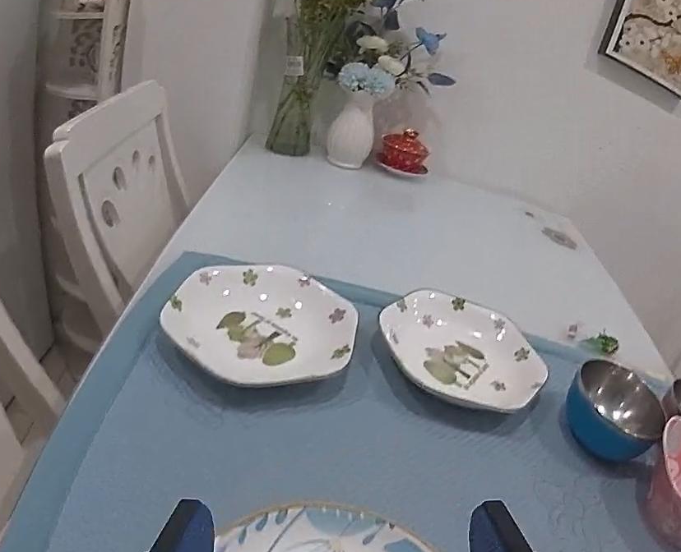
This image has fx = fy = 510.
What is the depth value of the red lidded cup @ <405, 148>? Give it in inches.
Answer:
37.5 inches from the camera.
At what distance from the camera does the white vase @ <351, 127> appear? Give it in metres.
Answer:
About 0.922 metres from the camera.
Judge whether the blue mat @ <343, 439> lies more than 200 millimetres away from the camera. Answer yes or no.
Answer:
Yes
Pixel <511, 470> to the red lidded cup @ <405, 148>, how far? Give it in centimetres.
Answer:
Roughly 69.5 centimetres.
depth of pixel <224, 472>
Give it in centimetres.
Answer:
Approximately 33.0 centimetres.
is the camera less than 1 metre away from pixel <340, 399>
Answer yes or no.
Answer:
Yes
